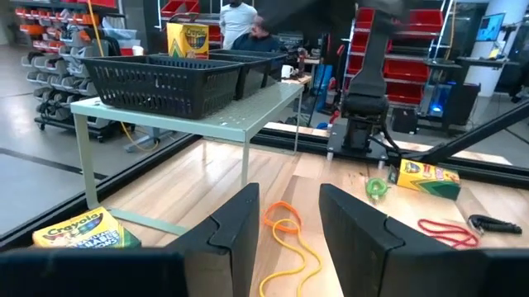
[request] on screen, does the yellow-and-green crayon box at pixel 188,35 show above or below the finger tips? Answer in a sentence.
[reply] The yellow-and-green crayon box at pixel 188,35 appears above the finger tips in the photo.
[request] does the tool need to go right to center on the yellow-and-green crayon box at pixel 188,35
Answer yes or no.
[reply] No
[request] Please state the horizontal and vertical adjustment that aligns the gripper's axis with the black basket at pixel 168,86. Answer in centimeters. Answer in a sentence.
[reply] Aligning the claw with the black basket at pixel 168,86 in the end effector's frame takes 11.0 cm left and 2.5 cm up.
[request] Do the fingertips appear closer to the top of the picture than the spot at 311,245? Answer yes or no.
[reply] Yes.
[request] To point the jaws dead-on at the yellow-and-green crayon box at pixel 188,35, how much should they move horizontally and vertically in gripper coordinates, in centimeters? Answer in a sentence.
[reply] In the end effector's frame, pointing the fingers straight at the yellow-and-green crayon box at pixel 188,35 calls for a shift of 12.5 cm left and 8.0 cm up.
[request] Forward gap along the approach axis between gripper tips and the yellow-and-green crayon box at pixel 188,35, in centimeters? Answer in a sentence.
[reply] The approach depth from the fingertips to the yellow-and-green crayon box at pixel 188,35 is about 32.0 cm.
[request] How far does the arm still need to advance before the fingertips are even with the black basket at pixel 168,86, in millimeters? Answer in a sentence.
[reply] Measured along the approach axis, the fingertips are short of the black basket at pixel 168,86 by 177 mm.
